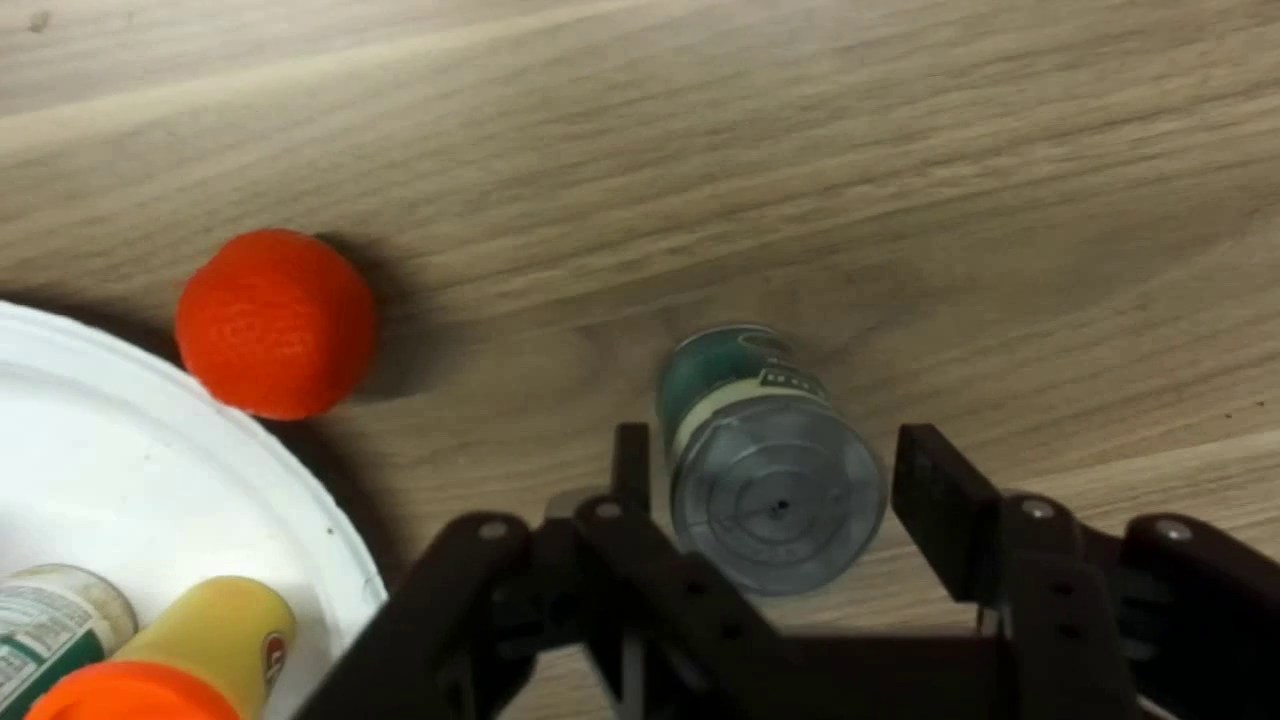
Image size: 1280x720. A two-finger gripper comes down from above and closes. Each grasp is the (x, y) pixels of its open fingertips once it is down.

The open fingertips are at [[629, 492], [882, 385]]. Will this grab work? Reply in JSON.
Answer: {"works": true}

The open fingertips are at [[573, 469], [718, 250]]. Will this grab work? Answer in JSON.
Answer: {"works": false, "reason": "slips"}

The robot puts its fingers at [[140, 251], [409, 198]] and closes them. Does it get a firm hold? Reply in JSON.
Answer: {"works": false, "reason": "slips"}

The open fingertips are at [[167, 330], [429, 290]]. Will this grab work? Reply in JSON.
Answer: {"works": true}

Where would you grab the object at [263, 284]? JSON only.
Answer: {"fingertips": [[212, 194], [379, 418]]}

